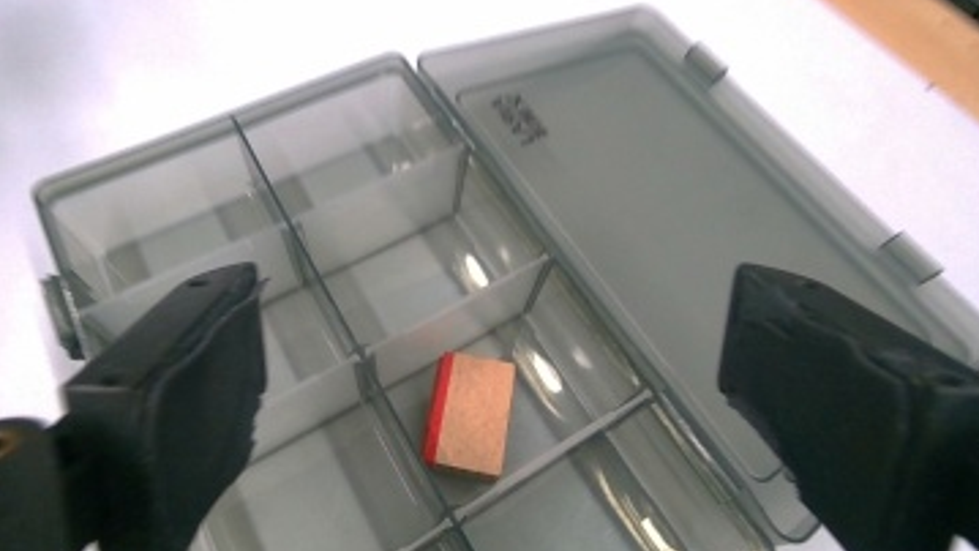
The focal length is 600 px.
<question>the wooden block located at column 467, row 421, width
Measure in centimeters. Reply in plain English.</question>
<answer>The width across the wooden block located at column 467, row 421 works out to 2.3 centimeters.</answer>
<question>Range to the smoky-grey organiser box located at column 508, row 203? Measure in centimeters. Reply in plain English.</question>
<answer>From the lens, the smoky-grey organiser box located at column 508, row 203 is about 19.1 centimeters away.</answer>
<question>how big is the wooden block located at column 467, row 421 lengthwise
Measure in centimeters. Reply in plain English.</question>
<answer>Measured along its longest side, the wooden block located at column 467, row 421 is about 3.5 centimeters.</answer>
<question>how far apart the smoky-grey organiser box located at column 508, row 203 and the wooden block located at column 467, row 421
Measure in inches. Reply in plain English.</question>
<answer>The estimated distance from the wooden block located at column 467, row 421 to the smoky-grey organiser box located at column 508, row 203 is 2.7 inches.</answer>
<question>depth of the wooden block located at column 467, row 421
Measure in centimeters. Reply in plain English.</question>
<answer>The wooden block located at column 467, row 421 sits 17.9 centimeters from the camera.</answer>
